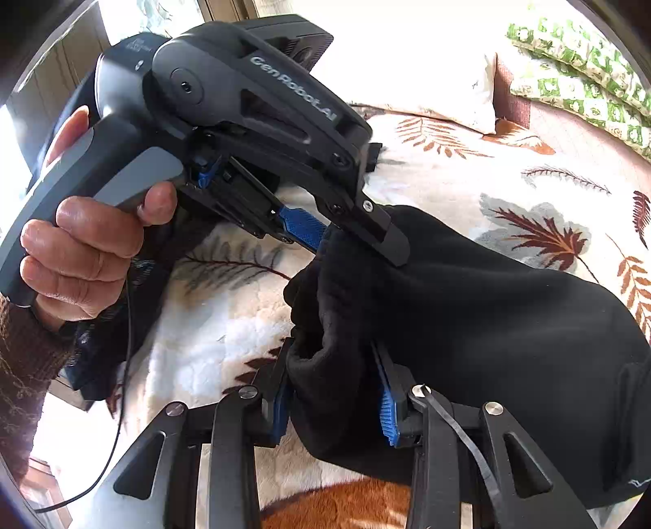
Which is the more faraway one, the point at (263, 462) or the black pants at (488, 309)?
the black pants at (488, 309)
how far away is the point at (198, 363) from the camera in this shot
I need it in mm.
146 millimeters
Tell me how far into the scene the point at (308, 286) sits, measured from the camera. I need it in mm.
121 millimeters
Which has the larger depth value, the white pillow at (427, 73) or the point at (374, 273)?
the white pillow at (427, 73)
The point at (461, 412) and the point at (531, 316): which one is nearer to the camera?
the point at (461, 412)
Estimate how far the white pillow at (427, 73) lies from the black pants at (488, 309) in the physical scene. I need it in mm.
406 millimeters
